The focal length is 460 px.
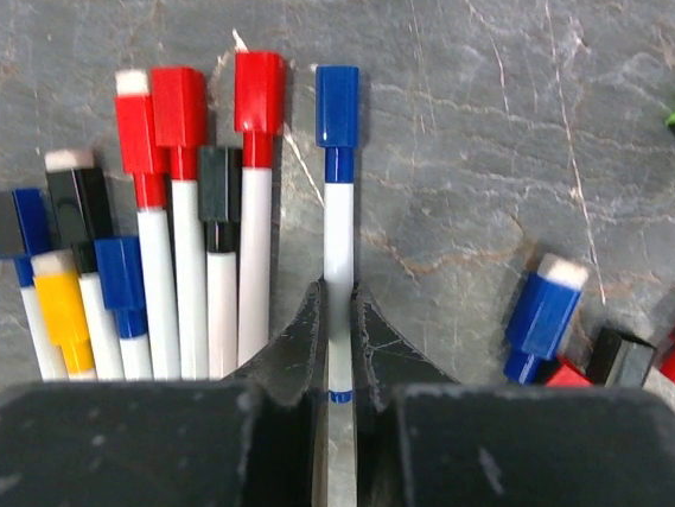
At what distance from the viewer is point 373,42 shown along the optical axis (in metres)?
0.139

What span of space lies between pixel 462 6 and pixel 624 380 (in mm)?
120

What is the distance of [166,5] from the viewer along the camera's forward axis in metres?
0.145

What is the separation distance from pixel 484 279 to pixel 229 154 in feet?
0.290

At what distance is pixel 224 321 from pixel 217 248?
24 millimetres

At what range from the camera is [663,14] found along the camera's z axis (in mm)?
128

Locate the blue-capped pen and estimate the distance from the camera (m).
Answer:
[341, 215], 0.138 m

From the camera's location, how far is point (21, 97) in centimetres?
15.6

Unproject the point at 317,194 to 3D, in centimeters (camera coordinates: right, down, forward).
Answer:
(-0.6, -1.9, 14.9)

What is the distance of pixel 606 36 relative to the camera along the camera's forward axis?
0.131 m

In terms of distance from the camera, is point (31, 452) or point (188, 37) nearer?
point (31, 452)

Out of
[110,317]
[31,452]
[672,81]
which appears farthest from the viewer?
[110,317]

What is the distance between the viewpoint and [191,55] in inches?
5.78

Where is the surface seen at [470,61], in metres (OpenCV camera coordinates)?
(0.040, -0.058, 0.137)

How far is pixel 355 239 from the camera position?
150 millimetres

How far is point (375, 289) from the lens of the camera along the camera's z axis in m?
0.152

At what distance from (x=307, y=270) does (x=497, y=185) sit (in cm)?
6.6

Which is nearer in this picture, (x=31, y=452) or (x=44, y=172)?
(x=31, y=452)
